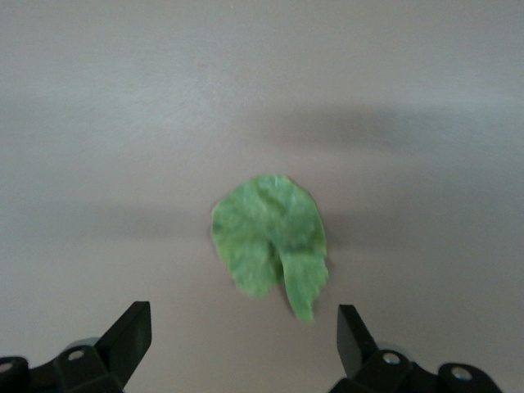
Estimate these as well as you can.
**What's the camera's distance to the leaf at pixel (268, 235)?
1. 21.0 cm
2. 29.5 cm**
2.

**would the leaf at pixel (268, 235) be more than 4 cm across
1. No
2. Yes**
2.

